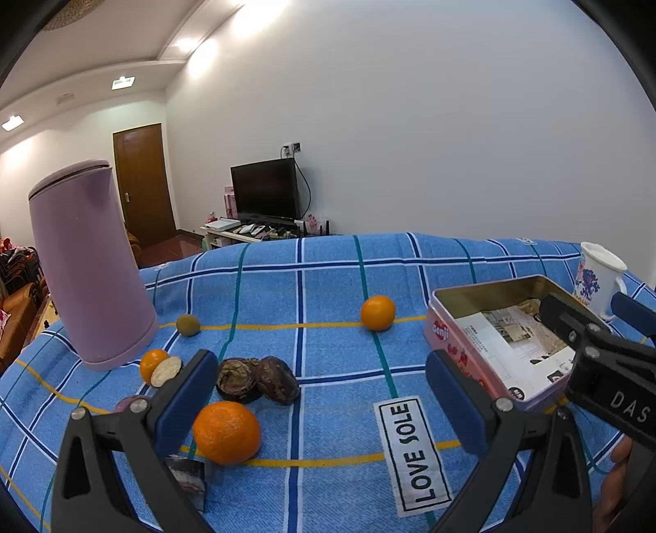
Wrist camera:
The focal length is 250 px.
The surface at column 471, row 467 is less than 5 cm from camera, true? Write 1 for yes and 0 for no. 0
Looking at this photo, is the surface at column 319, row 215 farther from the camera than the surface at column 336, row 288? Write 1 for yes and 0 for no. 1
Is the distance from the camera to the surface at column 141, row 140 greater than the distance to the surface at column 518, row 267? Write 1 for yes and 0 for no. 1
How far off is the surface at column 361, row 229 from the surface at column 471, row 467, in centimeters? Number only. 153.1
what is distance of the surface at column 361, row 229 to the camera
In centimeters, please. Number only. 156.5
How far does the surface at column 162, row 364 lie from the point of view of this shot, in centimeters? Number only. 17.8
